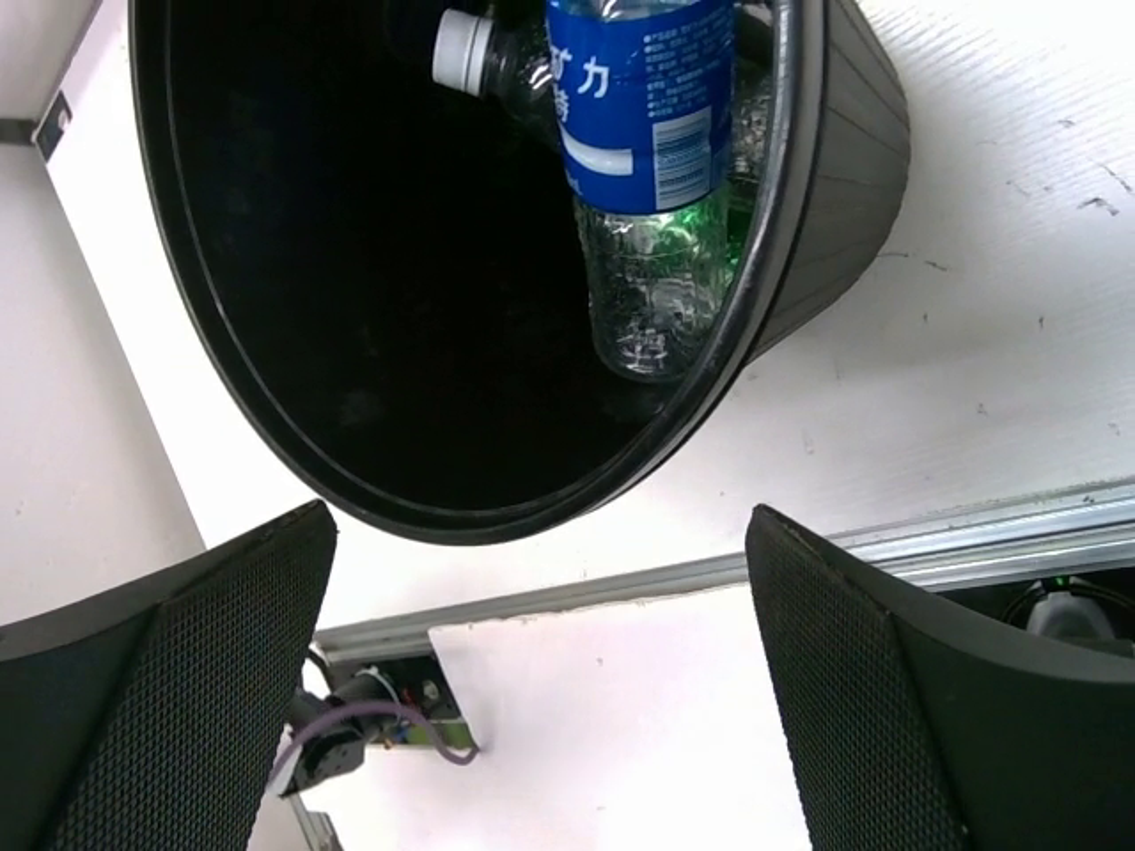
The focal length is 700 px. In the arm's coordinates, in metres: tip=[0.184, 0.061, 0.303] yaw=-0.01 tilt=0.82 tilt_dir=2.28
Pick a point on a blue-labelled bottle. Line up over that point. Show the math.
Blue-labelled bottle: at (648, 98)
Where the gripper would land: (606, 476)
Error right in the picture ≈ -0.035 m (measured in the arm's xy plane; from this camera angle, the point appears right of the landing spot)
Error up in the picture ≈ 0.098 m
Picture right, in the arm's axes = (cos(yaw), sin(yaw)) = (cos(-0.01), sin(-0.01)) = (1.000, -0.010)
Picture up, in the arm's axes = (-sin(yaw), cos(yaw)) = (0.010, 1.000)
Move = error right × picture right + error up × picture up = -0.035 × (1.000, -0.010) + 0.098 × (0.010, 1.000) = (-0.034, 0.098) m
Target = tip + move = (0.184, 0.061) + (-0.034, 0.098) = (0.150, 0.159) m
Length of the move = √((-0.034)² + 0.098²) = 0.104 m
Lined up before moving (within 0.02 m)? 0.104 ≥ 0.02, so no
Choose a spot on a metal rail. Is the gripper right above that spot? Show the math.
Metal rail: at (994, 532)
Where the gripper would land: (606, 476)
Error right in the picture ≈ 0.079 m
Error up in the picture ≈ -0.098 m
Picture right, in the arm's axes = (cos(yaw), sin(yaw)) = (cos(-0.01), sin(-0.01)) = (1.000, -0.010)
Picture up, in the arm's axes = (-sin(yaw), cos(yaw)) = (0.010, 1.000)
Move = error right × picture right + error up × picture up = 0.079 × (1.000, -0.010) + (-0.098) × (0.010, 1.000) = (0.078, -0.099) m
Target = tip + move = (0.184, 0.061) + (0.078, -0.099) = (0.262, -0.038) m
Length of the move = √(0.078² + (-0.099)²) = 0.126 m
Lined up (within 0.02 m)? 0.126 ≥ 0.02, so no
